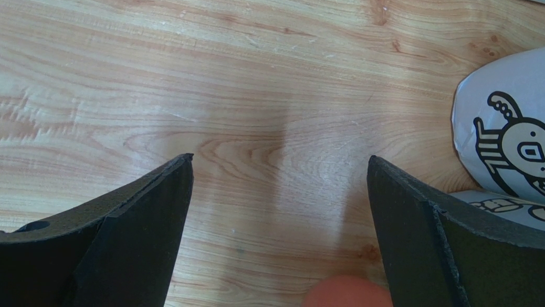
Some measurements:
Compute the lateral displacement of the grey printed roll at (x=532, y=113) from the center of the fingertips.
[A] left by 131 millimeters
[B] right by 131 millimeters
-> B
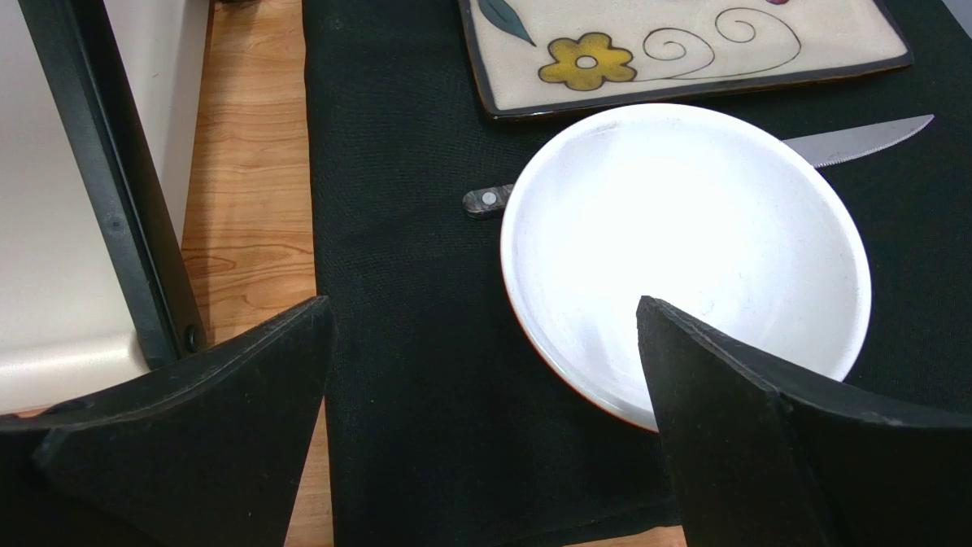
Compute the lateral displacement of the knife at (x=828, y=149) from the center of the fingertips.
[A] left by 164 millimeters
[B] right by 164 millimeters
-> B
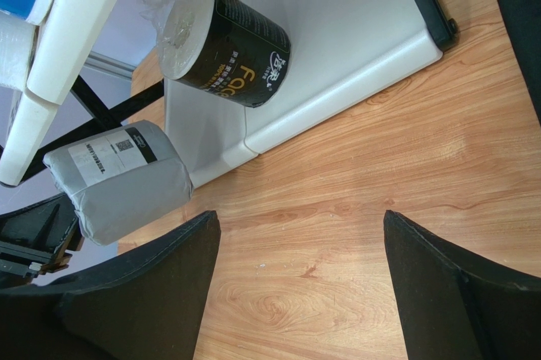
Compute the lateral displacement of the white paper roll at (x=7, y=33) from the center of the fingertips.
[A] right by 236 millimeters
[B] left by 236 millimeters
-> B
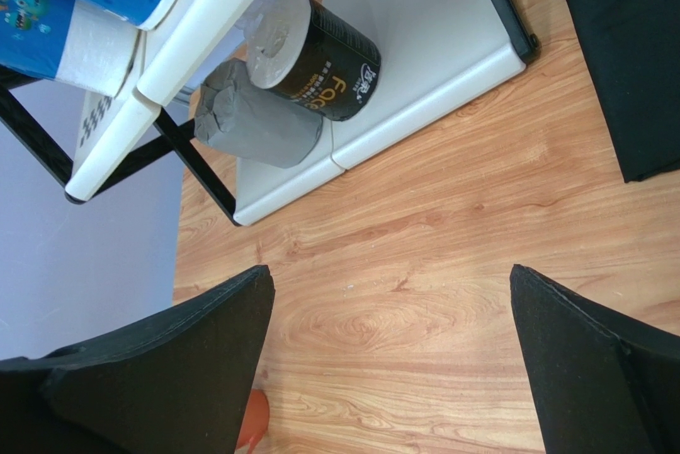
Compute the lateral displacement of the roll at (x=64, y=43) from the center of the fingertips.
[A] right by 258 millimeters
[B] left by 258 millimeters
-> B
